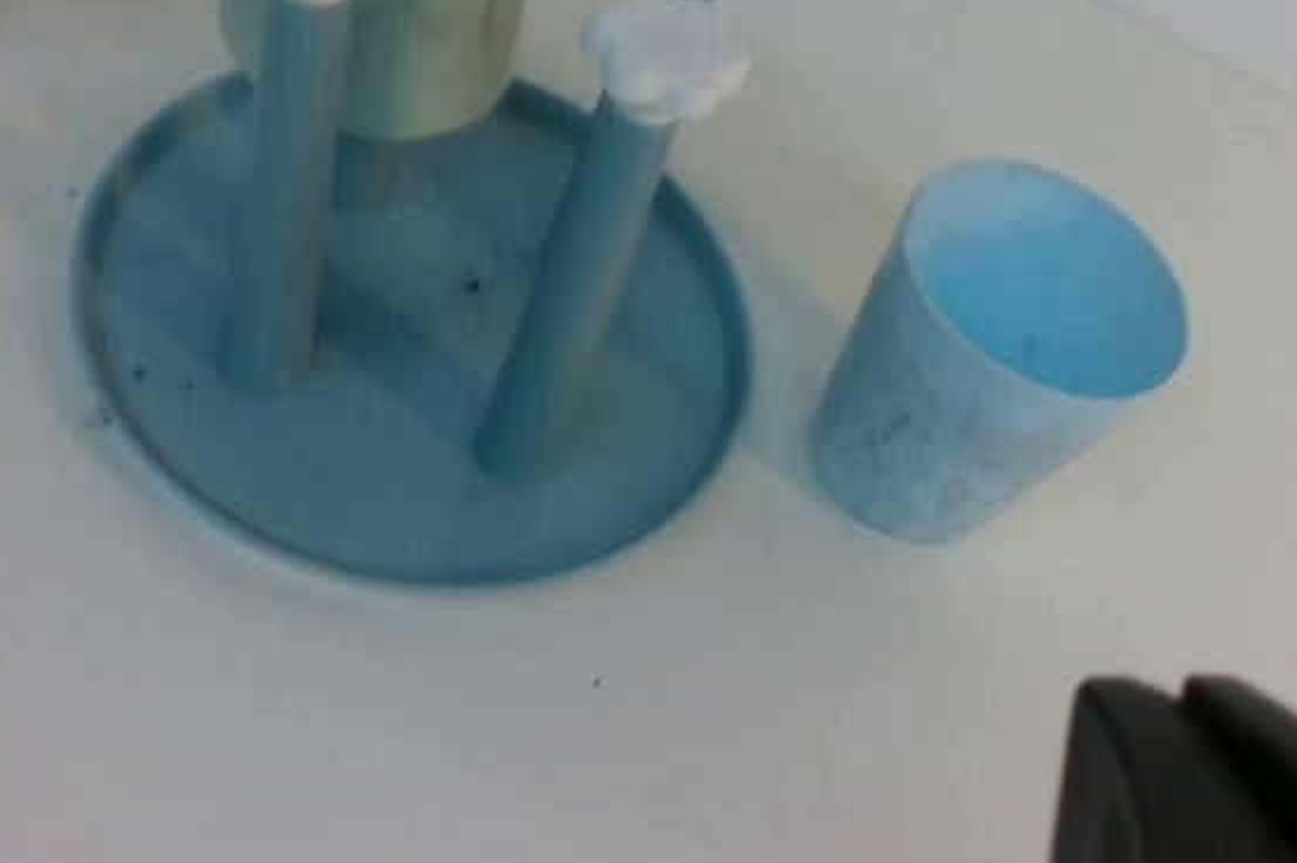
> Pushing it toward the image centre, which direction does the light blue cup go: right or left?
left
> Which side of the image, right or left, is farther from the light blue cup?
left
